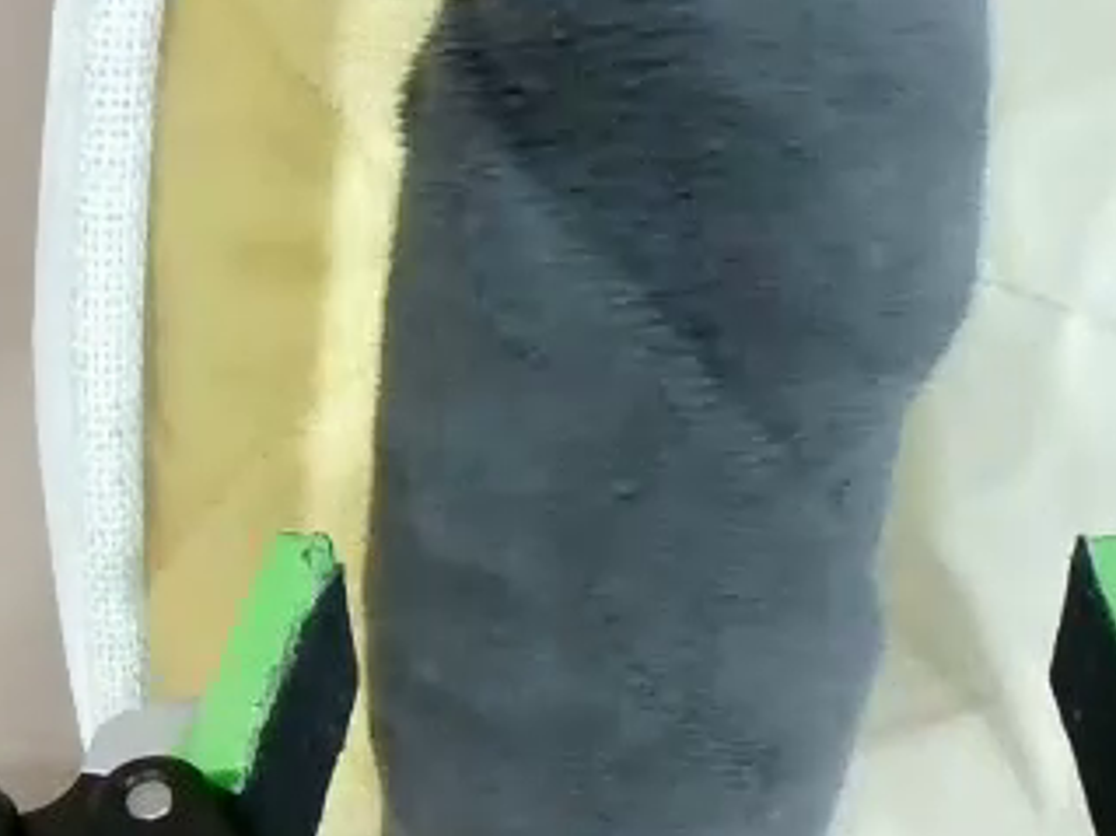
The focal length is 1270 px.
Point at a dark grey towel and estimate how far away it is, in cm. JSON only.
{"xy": [697, 92], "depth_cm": 15.3}
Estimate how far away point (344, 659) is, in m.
0.125
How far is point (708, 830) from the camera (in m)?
0.172
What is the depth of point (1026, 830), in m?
0.280
